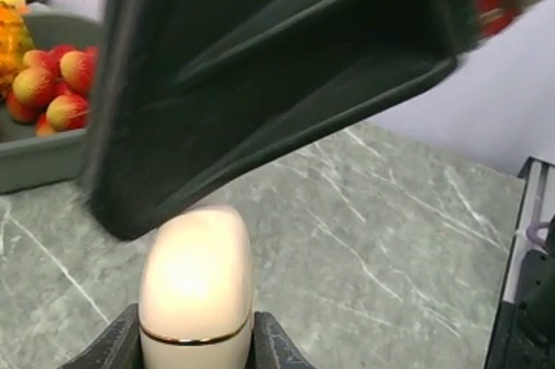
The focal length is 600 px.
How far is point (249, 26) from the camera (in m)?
0.110
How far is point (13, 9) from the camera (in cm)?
61.4
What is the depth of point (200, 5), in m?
0.105
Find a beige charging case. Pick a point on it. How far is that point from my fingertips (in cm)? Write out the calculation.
Where the fingertips would meet: at (204, 323), depth: about 14.9 cm
Beige charging case: at (193, 294), depth: about 11.6 cm
Ahead = object depth - fingertip depth = 11.6 - 14.9 = -3.3 cm
Right of the fingertips: about -0.1 cm
Down from the fingertips: about -0.9 cm
Distance = sqrt(ahead^2 + right^2 + down^2) = sqrt((-3.3)^2 + (-0.1)^2 + (-0.9)^2) = 3.4 cm
